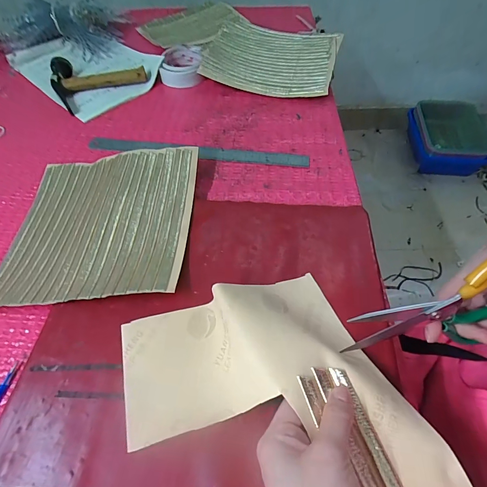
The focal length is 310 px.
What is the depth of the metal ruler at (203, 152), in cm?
43.1
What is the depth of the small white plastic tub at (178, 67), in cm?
54.5
